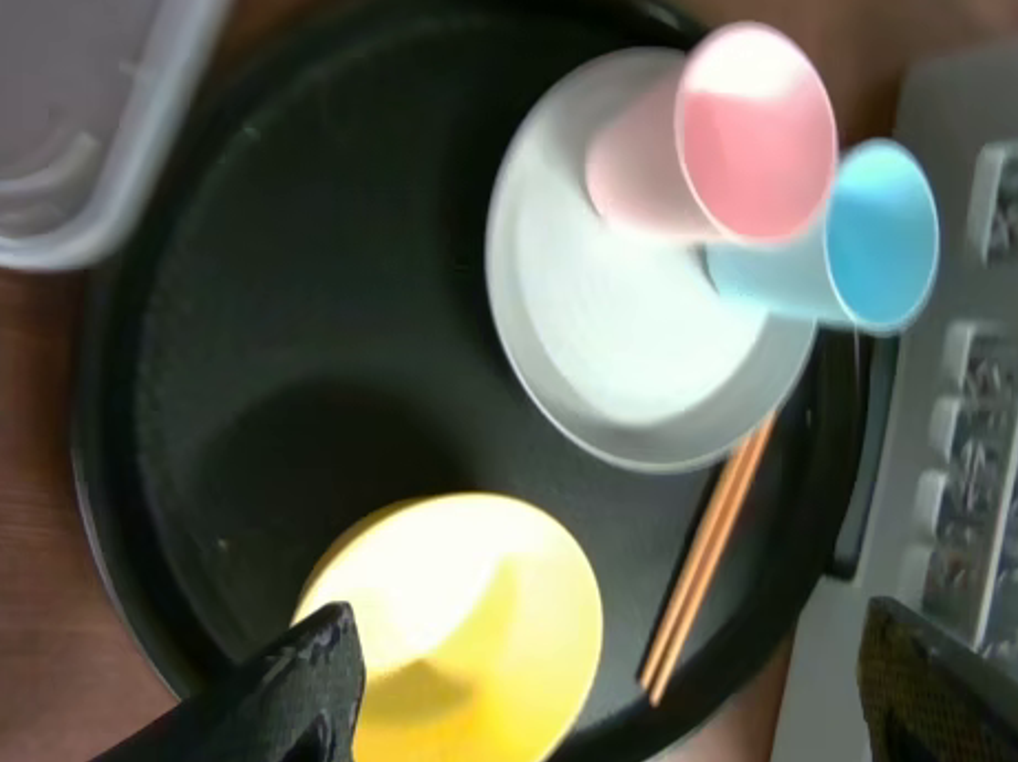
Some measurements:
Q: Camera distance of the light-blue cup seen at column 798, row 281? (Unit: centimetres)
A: 30 centimetres
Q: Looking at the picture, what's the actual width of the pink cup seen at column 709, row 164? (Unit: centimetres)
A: 10 centimetres
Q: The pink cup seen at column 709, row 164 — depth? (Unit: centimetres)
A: 26 centimetres
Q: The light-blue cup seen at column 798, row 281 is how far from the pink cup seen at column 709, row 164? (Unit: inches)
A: 3 inches
